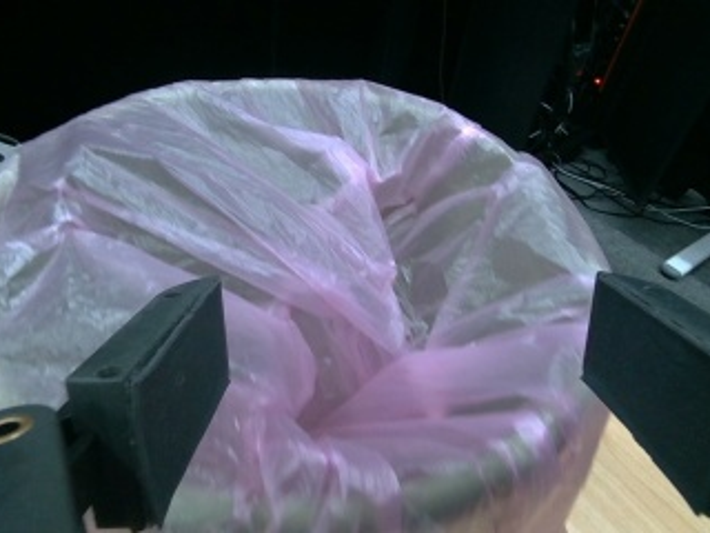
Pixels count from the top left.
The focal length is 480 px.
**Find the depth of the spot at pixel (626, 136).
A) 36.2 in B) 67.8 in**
B

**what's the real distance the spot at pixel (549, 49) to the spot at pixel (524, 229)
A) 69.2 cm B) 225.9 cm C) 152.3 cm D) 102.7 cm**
C

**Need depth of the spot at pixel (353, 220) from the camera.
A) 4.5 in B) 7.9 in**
B

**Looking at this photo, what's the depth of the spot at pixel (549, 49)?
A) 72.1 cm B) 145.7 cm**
B

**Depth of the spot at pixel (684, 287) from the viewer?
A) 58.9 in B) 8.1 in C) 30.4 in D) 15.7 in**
A

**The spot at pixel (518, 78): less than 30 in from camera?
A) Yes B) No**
B

